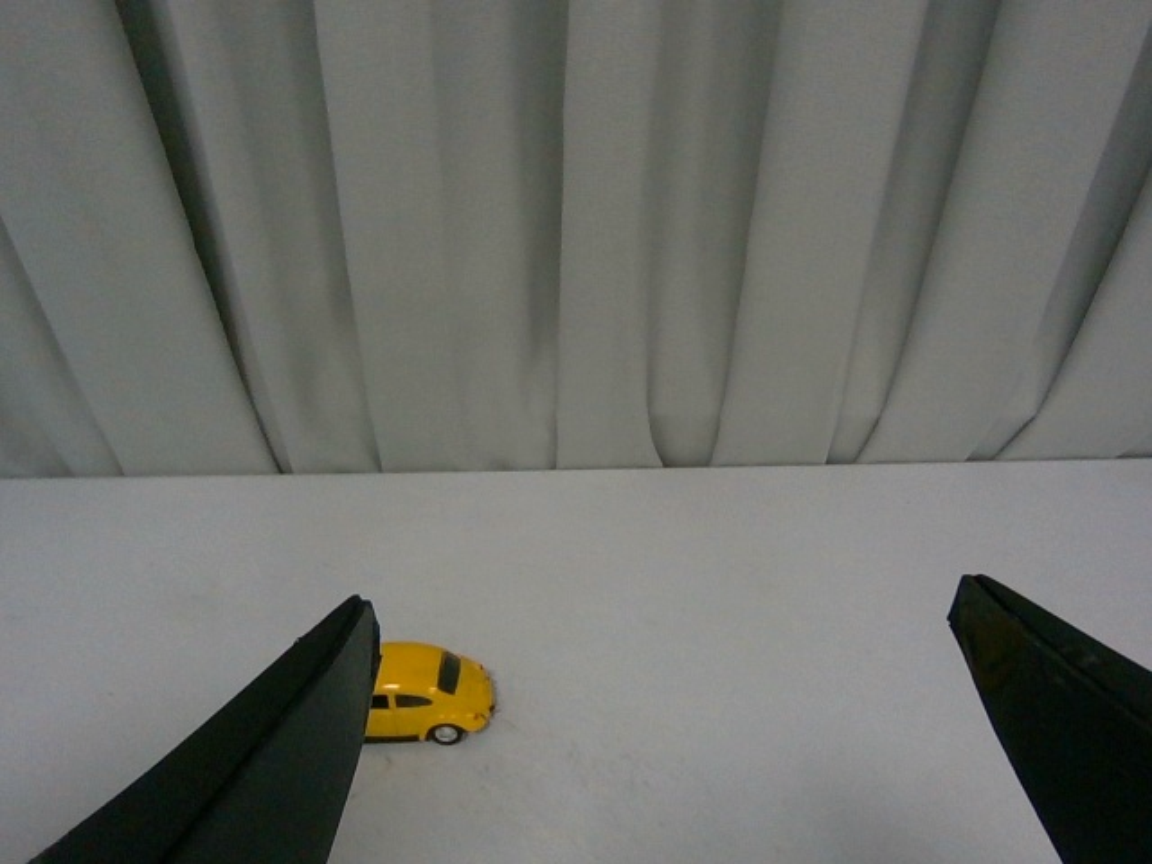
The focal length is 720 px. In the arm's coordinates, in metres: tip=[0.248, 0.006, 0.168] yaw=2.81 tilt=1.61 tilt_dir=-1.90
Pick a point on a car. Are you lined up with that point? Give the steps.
Car: pixel (434, 697)
Where the gripper would land if lowered vertically: below the picture
Offset right in the picture ≈ -0.083 m
Offset up in the picture ≈ 0.179 m
Picture right, in the arm's axes = (cos(yaw), sin(yaw)) = (cos(2.81), sin(2.81)) = (-0.946, 0.326)
Picture up, in the arm's axes = (-sin(yaw), cos(yaw)) = (-0.326, -0.946)
Move = offset right × picture right + offset up × picture up = -0.083 × (-0.946, 0.326) + 0.179 × (-0.326, -0.946) = (0.020, -0.196) m
Target = tip + move = (0.248, 0.006) + (0.020, -0.196) = (0.268, -0.190) m
Length of the move = √(0.020² + (-0.196)²) = 0.197 m
Lined up (within 0.02 m)? 0.197 ≥ 0.02, so no
